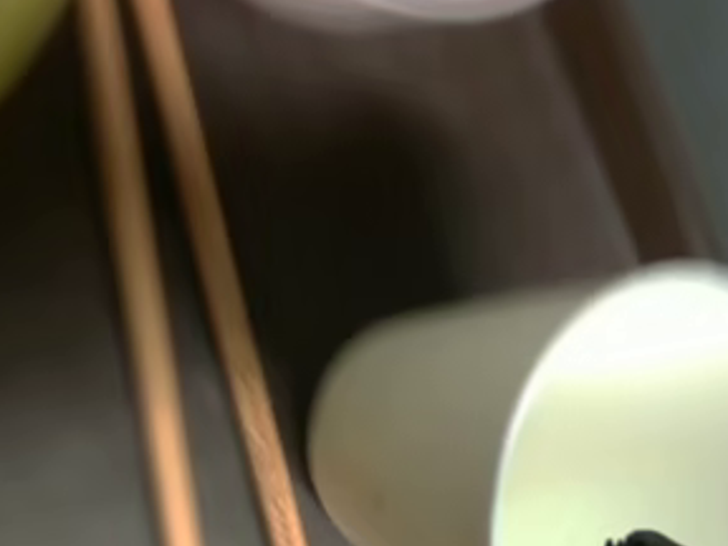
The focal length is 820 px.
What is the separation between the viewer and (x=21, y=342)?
0.162 metres

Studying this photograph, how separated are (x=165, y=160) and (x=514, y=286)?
100 mm

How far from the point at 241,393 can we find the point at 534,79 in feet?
0.391

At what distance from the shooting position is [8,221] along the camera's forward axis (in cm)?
16.2

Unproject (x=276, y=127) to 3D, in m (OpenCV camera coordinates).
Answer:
(-0.021, -0.034, 0.191)

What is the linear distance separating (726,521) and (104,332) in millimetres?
131

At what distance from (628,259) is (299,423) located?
0.368 ft

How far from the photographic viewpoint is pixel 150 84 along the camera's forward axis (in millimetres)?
175

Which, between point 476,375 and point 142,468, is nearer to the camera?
point 476,375

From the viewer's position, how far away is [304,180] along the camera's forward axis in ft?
0.639

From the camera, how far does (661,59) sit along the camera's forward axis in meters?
0.252

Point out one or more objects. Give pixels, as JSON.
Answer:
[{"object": "small white cup", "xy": [600, 494]}]

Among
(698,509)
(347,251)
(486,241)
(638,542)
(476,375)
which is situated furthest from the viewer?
(486,241)

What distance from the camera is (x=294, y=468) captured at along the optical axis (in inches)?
7.51

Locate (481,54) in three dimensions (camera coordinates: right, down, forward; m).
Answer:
(0.030, -0.058, 0.223)

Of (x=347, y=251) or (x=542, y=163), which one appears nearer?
(x=347, y=251)

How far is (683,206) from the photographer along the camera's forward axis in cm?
25.6

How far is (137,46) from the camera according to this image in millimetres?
174
